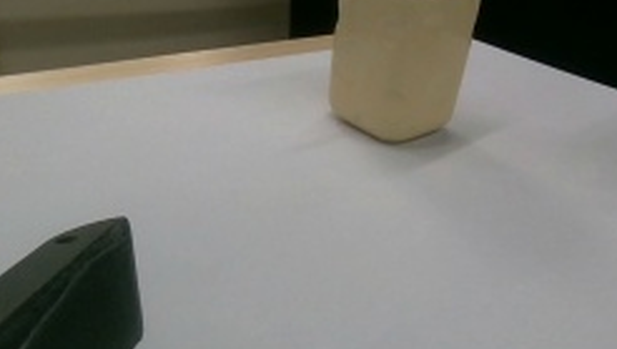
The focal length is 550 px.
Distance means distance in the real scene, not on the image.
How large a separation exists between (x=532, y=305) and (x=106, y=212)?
0.23 meters

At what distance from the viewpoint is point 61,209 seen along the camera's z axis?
299 mm

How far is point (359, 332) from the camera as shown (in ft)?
0.78

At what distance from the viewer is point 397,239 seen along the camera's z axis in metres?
0.30

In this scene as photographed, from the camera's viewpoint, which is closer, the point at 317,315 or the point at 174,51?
the point at 317,315

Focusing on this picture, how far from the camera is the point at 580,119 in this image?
503 mm

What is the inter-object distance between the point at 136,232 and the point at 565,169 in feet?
1.02

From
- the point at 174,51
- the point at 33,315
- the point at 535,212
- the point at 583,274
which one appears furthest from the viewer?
the point at 174,51

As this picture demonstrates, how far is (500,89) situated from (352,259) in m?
0.35

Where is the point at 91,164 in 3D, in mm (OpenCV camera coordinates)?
(-133, -6, 344)

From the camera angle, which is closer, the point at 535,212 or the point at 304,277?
the point at 304,277

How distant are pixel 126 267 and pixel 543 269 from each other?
26.2cm

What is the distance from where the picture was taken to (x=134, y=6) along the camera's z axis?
158.5 centimetres

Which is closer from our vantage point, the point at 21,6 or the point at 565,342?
the point at 565,342

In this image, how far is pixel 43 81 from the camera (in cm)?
50.0

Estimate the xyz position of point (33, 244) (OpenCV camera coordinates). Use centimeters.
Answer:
(-13.4, 3.5, 27.2)

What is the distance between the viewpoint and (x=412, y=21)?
14.33 inches

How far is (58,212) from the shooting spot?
29.7cm

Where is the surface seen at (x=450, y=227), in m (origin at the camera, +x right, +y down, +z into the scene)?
(0.085, 0.032, 0.319)

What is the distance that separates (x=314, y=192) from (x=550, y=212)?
15.5cm

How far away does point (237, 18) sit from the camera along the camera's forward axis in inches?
72.09

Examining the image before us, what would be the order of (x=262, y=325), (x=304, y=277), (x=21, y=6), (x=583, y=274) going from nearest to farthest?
(x=262, y=325)
(x=304, y=277)
(x=583, y=274)
(x=21, y=6)

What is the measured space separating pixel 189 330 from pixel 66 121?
226mm
